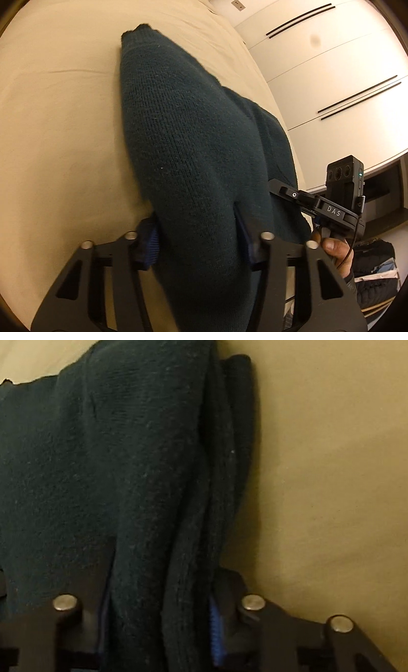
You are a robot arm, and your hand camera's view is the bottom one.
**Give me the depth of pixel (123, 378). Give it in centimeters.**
Approximately 12.9 cm

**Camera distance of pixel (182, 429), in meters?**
Approximately 0.109 m

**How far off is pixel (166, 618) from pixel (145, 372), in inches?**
Approximately 3.9 in

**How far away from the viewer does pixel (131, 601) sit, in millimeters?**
Approximately 91 mm

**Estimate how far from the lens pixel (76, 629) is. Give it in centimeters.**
Approximately 7.0 cm

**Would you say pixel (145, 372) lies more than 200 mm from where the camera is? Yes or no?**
No

